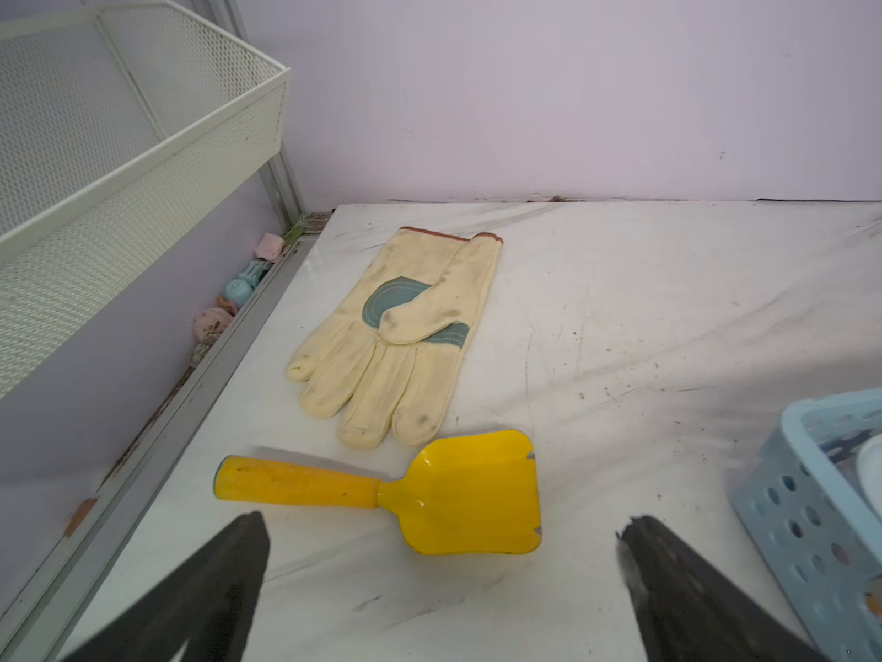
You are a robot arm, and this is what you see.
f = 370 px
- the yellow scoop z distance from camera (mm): 235
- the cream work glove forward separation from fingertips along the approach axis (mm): 214
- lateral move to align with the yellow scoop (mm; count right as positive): 7
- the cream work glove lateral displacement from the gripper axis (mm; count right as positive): -38
